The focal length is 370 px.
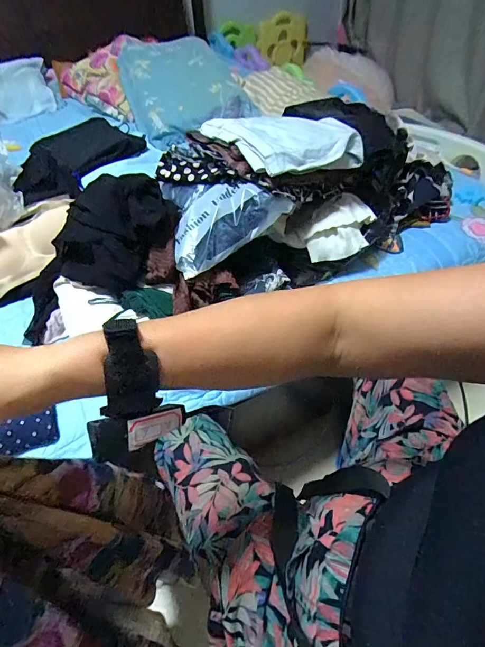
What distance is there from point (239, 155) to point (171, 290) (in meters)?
0.272

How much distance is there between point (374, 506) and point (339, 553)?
0.054 metres

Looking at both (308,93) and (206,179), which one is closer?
(206,179)

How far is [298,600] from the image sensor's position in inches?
14.18

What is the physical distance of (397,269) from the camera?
2.673 ft

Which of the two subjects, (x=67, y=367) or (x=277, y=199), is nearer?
(x=67, y=367)

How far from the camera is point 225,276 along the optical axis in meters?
0.695

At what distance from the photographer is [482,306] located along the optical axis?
0.225 m

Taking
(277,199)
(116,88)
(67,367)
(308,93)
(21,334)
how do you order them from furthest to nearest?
1. (116,88)
2. (308,93)
3. (21,334)
4. (277,199)
5. (67,367)

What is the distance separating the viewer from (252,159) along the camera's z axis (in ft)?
2.083

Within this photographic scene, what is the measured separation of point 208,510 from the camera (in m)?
0.487

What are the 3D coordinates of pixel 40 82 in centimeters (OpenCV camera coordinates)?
(-86.9, -103.4, 157.5)

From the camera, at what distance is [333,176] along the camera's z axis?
71.3cm

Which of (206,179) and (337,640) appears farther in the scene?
(206,179)

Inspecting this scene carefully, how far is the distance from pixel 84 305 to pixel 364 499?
0.584 meters

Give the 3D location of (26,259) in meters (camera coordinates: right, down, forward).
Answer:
(-0.472, -0.139, 0.800)

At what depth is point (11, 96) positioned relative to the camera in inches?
60.23

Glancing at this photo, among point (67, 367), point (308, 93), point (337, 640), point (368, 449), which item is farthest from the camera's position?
point (308, 93)

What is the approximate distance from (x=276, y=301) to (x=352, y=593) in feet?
0.840

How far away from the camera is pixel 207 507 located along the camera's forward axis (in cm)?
49.1

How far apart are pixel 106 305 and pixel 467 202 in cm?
91.7

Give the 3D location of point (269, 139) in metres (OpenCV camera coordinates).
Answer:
(0.050, -0.336, 0.668)

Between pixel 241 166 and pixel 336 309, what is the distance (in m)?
0.460
